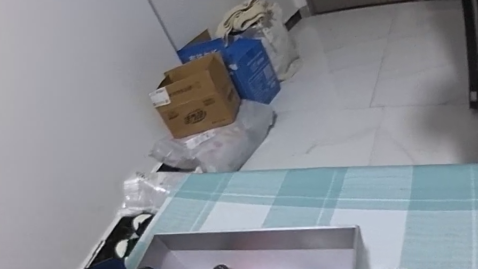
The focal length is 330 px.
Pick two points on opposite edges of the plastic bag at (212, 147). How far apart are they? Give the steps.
True size: about 42.2 cm
Endpoints: (173, 167), (274, 118)
Size in pixels = sqrt((274 - 173)^2 + (167 - 118)^2) = 112 px
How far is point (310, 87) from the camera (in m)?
1.429
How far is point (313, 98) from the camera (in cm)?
133.9
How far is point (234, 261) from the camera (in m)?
0.276
